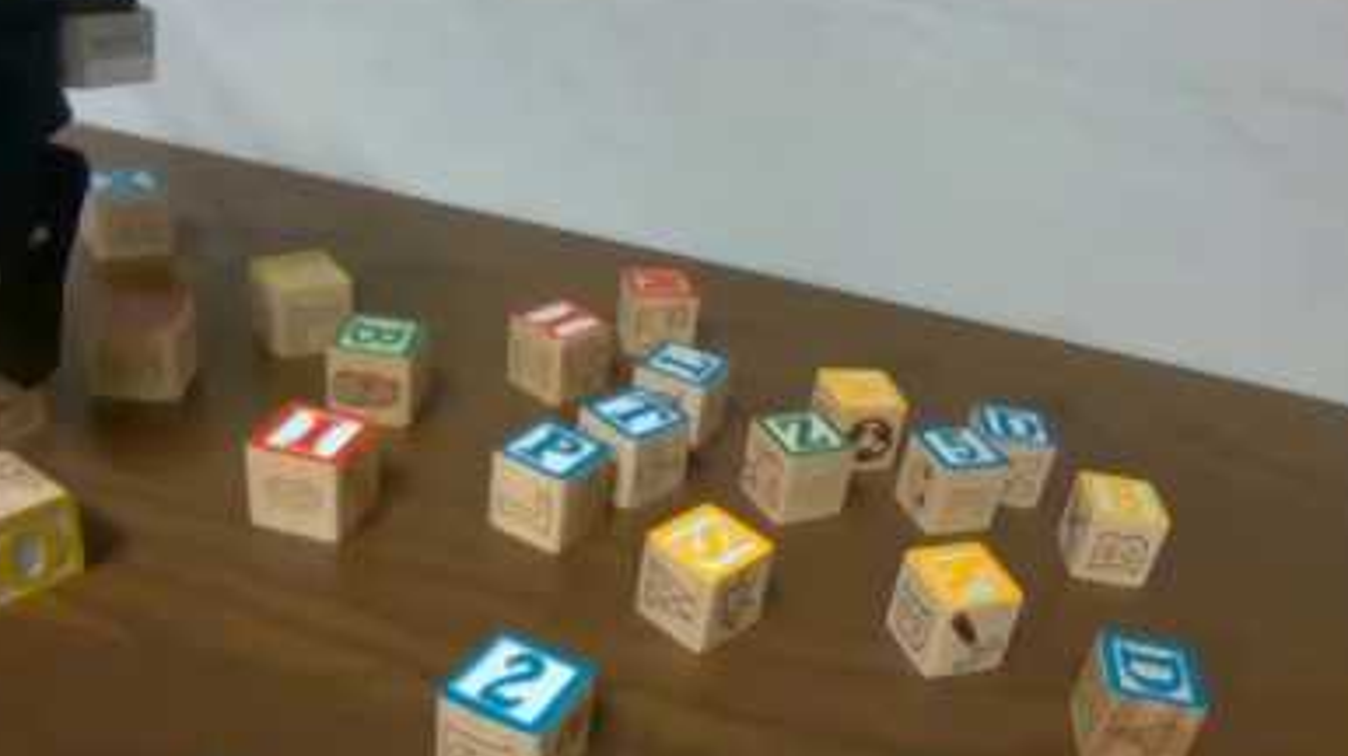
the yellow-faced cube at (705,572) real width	4.2 cm
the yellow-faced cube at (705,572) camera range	34.3 cm
